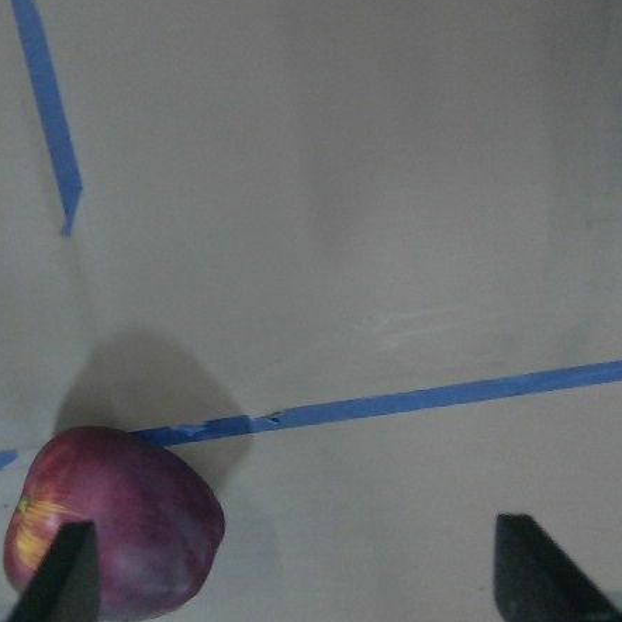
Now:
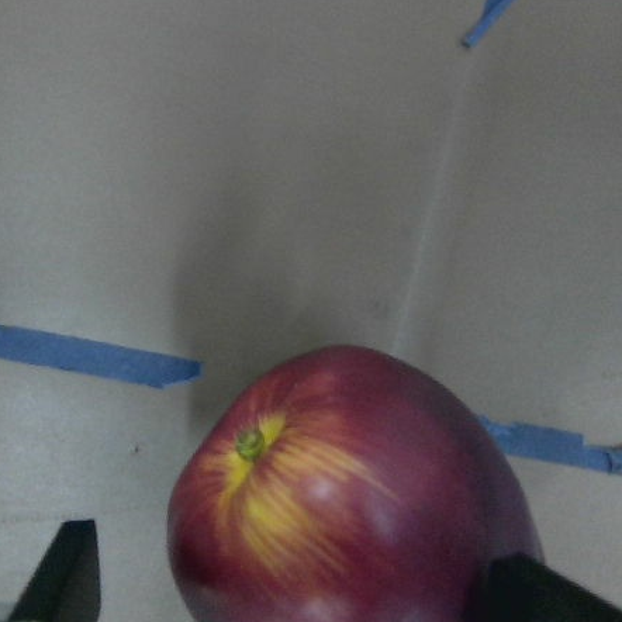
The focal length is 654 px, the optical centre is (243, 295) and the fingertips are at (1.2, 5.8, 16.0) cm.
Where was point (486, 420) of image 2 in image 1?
[187, 426]
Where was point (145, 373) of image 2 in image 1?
out of view
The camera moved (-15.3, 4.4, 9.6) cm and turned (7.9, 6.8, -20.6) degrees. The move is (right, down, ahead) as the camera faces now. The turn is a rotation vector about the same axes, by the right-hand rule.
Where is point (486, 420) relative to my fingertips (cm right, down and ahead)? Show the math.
Match in image 1: (187, 426)
Lens distortion: small
Corrected for the turn = (187, 426) rotated by (-7.9, -6.8, 20.6) degrees = (44, 481)
Shift in x = 44 - 486 = -442 px
Pixels from centre = 44 - 243 = -199 px
Depth = (focal length * move right - pixels from centre * move ahead) / shift = (654 * (-15.3) - (-199) * 9.6) / (-442) = (-10006.2 - (-1910.4)) / (-442) = -8095.8 / (-442) = 18.3 cm
Right of the camera = (x - centre x) * depth / focal length = (486 - 243) * 18.3 / 654 = 6.8 cm
Down from the camera = (y - centre y) * depth / focal length = (420 - 295) * 18.3 / 654 = 3.5 cm
From the fingertips = (right, down, depth) - fingertips = (6.8, 3.5, 18.3) - (1.2, 5.8, 16.0) = (5.6, -2.3, 2.3) cm
Between the fingers? no
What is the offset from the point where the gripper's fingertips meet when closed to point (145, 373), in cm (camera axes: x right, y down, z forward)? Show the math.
Match in image 1: out of view, so can't triangulate
Depth by eye ≈ 18.1 cm
Right of the camera = (x - centre x) * depth / focal length = (145 - 243) * 18.1 / 654 = -2.7 cm
Down from the camera = (y - centre y) * depth / focal length = (373 - 295) * 18.1 / 654 = 2.2 cm
From the fingertips = (right, down, depth) - fingertips = (-2.7, 2.2, 18.1) - (1.2, 5.8, 16.0) = (-3.9, -3.6, 2.1) cm
Between the fingers? no
